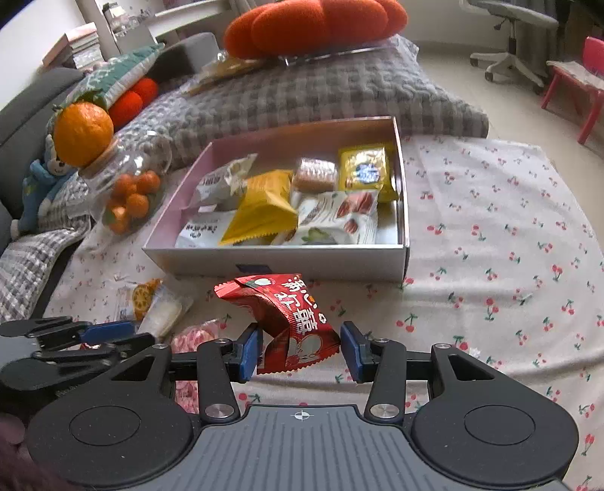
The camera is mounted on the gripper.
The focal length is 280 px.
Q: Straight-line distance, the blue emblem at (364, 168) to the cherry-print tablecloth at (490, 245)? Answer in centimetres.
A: Looks like 14.5 cm.
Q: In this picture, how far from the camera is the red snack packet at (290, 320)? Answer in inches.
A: Looks like 4.8 in.
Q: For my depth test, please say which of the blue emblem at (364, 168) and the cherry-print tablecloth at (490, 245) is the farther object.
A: It would be the blue emblem.
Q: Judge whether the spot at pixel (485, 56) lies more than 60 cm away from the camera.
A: Yes.
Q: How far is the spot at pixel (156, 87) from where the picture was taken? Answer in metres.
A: The camera is 0.657 m from the spot at pixel (156, 87).
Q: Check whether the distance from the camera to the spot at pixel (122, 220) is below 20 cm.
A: No.
